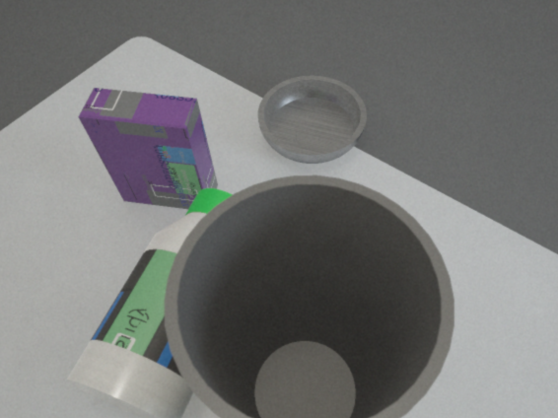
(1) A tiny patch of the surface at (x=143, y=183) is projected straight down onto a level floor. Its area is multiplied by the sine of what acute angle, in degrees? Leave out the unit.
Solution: 0
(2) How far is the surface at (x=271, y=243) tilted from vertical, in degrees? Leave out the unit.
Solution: 6
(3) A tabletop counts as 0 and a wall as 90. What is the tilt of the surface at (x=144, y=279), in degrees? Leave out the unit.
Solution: 22
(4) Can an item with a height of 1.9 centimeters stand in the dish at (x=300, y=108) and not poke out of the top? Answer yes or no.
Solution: No.
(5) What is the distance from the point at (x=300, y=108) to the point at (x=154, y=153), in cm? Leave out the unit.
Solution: 10.2
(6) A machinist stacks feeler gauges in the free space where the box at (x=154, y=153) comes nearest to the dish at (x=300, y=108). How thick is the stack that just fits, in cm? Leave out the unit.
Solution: 3.4
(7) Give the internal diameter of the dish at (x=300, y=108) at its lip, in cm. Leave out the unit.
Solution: 5.3
